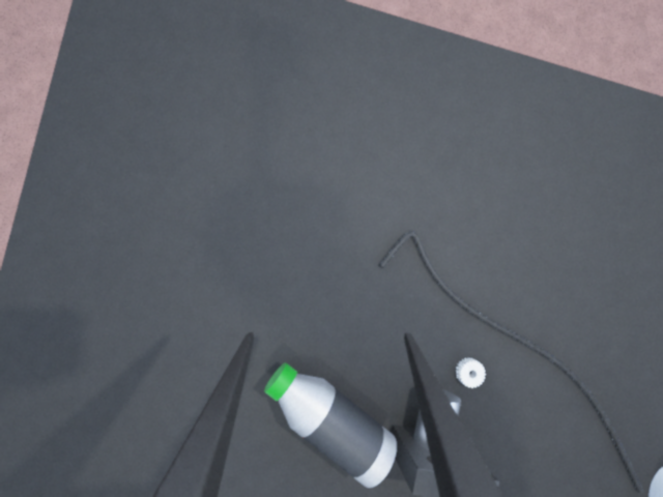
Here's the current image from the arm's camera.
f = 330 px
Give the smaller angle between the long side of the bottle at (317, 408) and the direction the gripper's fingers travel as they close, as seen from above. 40°
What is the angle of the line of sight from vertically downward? 6°
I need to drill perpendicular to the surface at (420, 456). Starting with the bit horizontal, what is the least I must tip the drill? 0°
